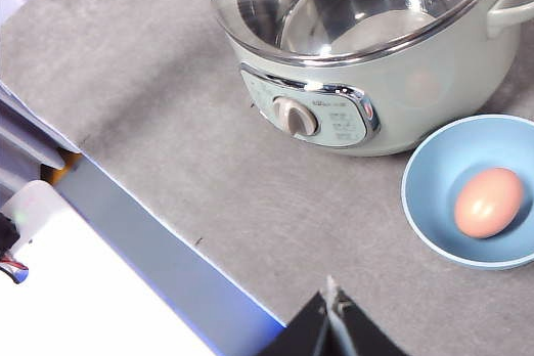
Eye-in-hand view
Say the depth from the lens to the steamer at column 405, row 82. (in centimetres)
roughly 32.6 centimetres

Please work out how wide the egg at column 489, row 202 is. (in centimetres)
roughly 5.7 centimetres

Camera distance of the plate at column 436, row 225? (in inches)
roughly 14.3 inches

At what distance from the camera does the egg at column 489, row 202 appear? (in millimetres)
roughly 340 millimetres

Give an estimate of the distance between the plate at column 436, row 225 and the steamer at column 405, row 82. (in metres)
roughly 0.113 metres

